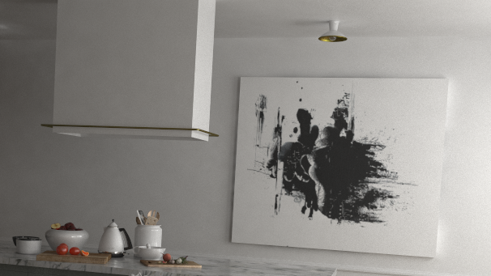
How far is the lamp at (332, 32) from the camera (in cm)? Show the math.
Endpoints: (318, 38), (347, 38)
Physical span ≈ 20.2 cm
Span in pixels = 347 − 318 = 29 px
Focal length ≈ 720 px
Depth = focal length × physical span / span in pixels = 720 × 20.2 / 29 = 501.5 cm
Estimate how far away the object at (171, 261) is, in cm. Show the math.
Endpoints: (151, 262), (187, 258)
Physical span ≈ 20.8 cm
Span in pixels = √((187 − 151)² + (262 − 258)²) = 36 px
Depth = focal length × physical span / span in pixels = 720 × 20.8 / 36 = 416.0 cm
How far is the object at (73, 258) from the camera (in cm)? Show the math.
Endpoints: (36, 255), (111, 259)
Physical span ≈ 44.3 cm
Span in pixels = √((111 − 36)² + (259 − 255)²) = 75 px
Depth = focal length × physical span / span in pixels = 720 × 44.3 / 75 = 425.3 cm
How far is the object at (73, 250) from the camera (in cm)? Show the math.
Endpoints: (55, 250), (88, 252)
Physical span ≈ 19.6 cm
Span in pixels = √((88 − 55)² + (252 − 250)²) = 33 px
Depth = focal length × physical span / span in pixels = 720 × 19.6 / 33 = 427.6 cm
